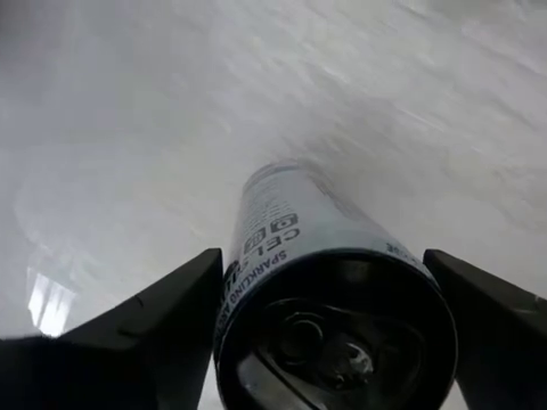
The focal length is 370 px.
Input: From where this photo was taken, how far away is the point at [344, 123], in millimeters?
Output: Depth: 220 mm.
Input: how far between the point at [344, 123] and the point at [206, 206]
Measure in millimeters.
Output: ~107 mm
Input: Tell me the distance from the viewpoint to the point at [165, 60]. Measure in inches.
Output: About 9.4 in.
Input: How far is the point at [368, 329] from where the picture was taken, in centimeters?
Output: Roughly 8.1 cm.
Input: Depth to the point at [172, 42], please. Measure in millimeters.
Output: 235 mm from the camera.
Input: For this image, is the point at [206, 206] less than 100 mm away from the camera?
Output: no
